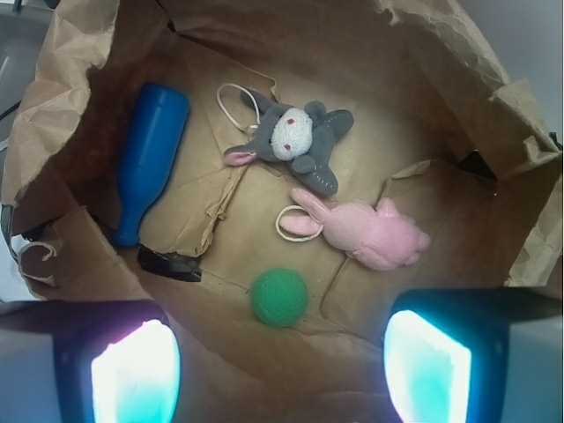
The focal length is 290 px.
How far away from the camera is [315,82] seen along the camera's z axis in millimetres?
223

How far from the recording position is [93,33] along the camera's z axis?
0.335ft

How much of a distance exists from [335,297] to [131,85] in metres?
0.220

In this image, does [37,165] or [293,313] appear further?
[293,313]

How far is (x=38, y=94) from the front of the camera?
0.104m

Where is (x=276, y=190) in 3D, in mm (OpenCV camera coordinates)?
(6, -19, 222)

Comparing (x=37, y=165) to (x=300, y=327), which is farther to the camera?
(x=300, y=327)

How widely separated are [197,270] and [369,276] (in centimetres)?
13.2

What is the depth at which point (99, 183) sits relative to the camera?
20.7 cm

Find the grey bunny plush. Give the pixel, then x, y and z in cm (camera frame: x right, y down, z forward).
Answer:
(296, 140), at (1.7, -4.5, 17.4)

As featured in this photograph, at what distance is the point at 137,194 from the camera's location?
199 mm

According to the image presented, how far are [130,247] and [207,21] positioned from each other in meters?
0.173

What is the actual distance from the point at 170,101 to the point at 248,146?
0.061 m

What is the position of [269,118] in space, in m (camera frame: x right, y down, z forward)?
(0.001, -0.064, 0.189)

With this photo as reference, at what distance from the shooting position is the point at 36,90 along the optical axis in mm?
105

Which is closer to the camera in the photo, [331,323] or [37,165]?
[37,165]

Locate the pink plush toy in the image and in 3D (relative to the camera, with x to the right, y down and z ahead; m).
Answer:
[374, 233], at (0.069, 0.011, 0.187)

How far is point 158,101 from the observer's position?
0.633 ft

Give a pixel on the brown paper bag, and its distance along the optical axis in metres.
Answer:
(80, 53), 0.101 metres

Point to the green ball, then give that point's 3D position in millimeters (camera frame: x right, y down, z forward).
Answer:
(279, 296), at (8, 54, 196)

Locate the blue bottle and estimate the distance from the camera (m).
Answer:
(151,149), 0.195 m

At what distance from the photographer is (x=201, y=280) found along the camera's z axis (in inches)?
8.75
